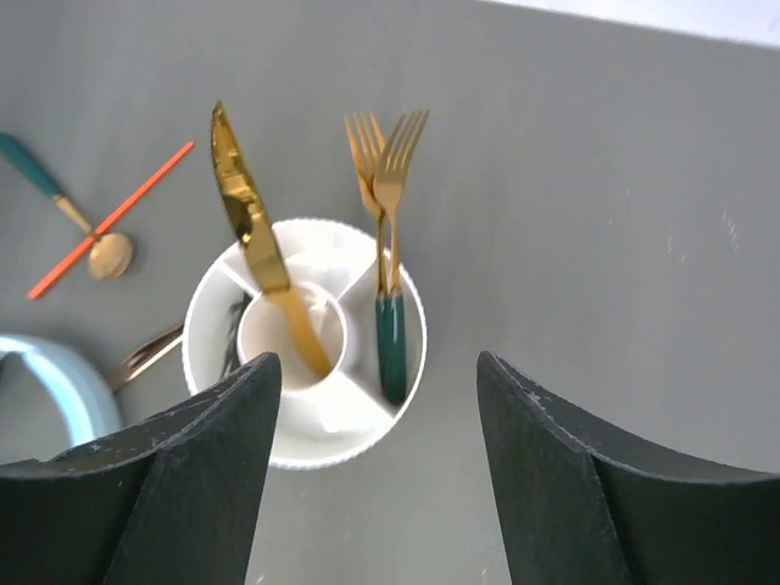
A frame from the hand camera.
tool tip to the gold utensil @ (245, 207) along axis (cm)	8.4
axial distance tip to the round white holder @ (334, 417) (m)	0.057
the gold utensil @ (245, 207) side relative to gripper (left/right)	left
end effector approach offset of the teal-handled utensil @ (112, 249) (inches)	7.6
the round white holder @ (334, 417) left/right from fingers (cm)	left: 3.2
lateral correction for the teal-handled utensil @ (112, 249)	left
